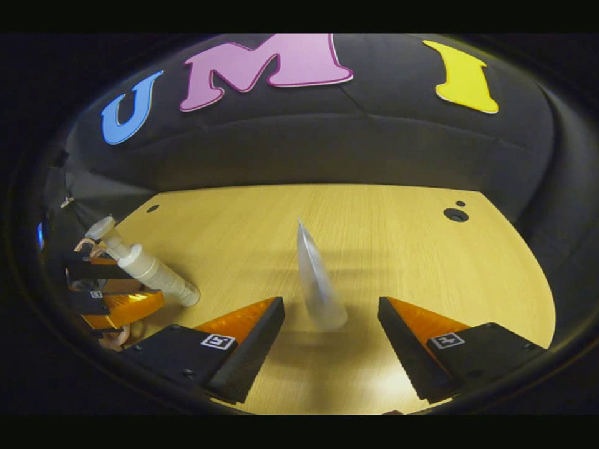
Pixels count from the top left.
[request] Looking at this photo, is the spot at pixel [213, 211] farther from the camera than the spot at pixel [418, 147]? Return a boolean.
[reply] True
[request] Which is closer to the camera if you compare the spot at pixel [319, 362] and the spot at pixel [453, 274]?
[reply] The spot at pixel [319, 362]
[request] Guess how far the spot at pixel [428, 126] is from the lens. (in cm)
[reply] About 25.2cm
